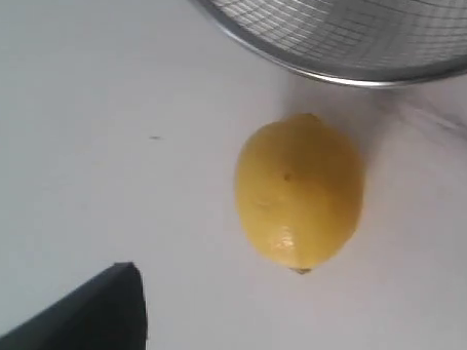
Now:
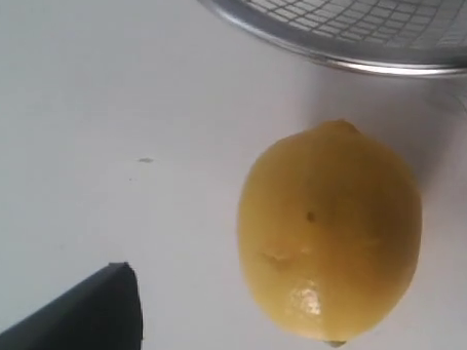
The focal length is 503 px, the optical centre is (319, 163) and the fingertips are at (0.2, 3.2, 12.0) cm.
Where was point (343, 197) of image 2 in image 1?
[310, 164]
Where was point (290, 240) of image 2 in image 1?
[272, 192]
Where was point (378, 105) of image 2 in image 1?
[335, 105]
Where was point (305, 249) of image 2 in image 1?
[282, 198]
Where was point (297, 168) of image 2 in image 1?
[276, 145]
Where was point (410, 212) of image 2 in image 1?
[357, 179]
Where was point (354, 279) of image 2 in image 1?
[317, 220]
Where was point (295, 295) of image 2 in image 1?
[275, 230]
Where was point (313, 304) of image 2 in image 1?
[288, 237]
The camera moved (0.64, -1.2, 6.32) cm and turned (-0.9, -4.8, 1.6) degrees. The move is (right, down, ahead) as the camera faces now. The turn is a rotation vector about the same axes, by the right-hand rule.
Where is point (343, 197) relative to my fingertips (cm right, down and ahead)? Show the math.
Same point in image 1: (310, 164)
Lens distortion: small
Without the rotation = (310, 164) rotated by (0.9, 4.8, -1.6) degrees = (352, 156)
Parallax in y = 156 − 197 = -41 px
Pixels from centre = 156 − 163 = -7 px
Depth = (focal length × move down − pixels from centre × move ahead) ÷ parallax = (503 × (-1.2) − (-7) × 6.32) ÷ (-41) = (-603.6 − (-44.24)) ÷ (-41) = -559.36 ÷ (-41) = 13.6 cm
Right of the camera = (x − centre x) × depth ÷ focal length = (343 − 319) × 13.6 ÷ 503 = 0.6 cm
Down from the camera = (y − centre y) × depth ÷ focal length = (197 − 163) × 13.6 ÷ 503 = 0.9 cm
Offset = (right, down, depth) − fingertips = (0.6, 0.9, 13.6) − (0.2, 3.2, 12.0) = (0.4, -2.3, 1.6) cm
Between the fingers? no
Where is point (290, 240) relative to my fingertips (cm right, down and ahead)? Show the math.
Same point in image 1: (272, 192)
Lens distortion: small
Without the rotation = (272, 192) rotated by (0.9, 4.8, -1.6) degrees = (315, 185)
Parallax in y = 185 − 240 = -55 px
Pixels from centre = 185 − 163 = 22 px
Depth = (focal length × move down − pixels from centre × move ahead) ÷ parallax = (503 × (-1.2) − 22 × 6.32) ÷ (-55) = (-603.6 − 139.04) ÷ (-55) = -742.64 ÷ (-55) = 13.5 cm
Right of the camera = (x − centre x) × depth ÷ focal length = (290 − 319) × 13.5 ÷ 503 = -0.8 cm
Down from the camera = (y − centre y) × depth ÷ focal length = (240 − 163) × 13.5 ÷ 503 = 2.1 cm
Offset = (right, down, depth) − fingertips = (-0.8, 2.1, 13.5) − (0.2, 3.2, 12.0) = (-1.0, -1.1, 1.5) cm
Between the fingers? no
